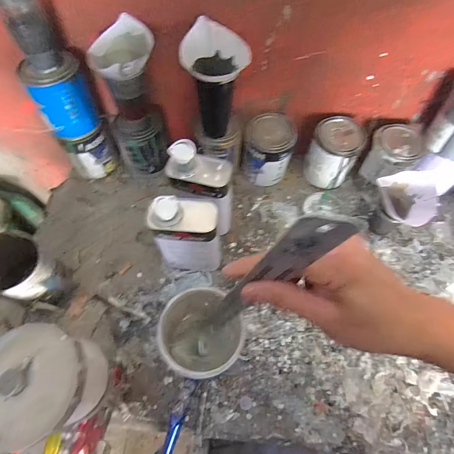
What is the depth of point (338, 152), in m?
0.629
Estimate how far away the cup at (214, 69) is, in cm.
55.8
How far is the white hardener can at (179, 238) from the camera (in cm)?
54.9
